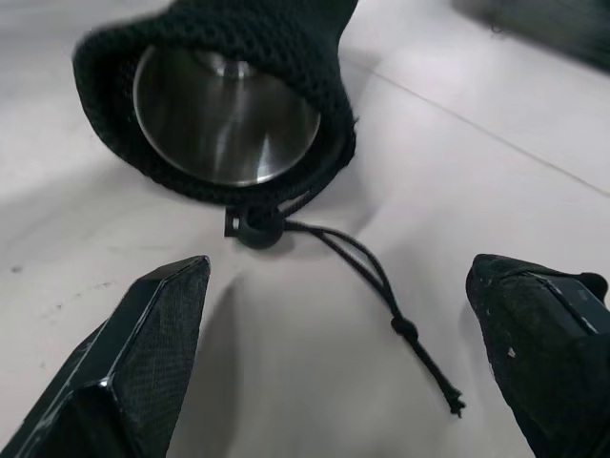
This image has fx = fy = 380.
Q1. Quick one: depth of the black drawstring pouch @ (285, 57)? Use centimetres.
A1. 9.2 centimetres.

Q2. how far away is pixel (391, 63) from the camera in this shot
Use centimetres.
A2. 23.0 centimetres.

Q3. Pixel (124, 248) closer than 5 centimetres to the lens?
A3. No.

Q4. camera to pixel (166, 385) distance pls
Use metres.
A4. 0.069 metres.

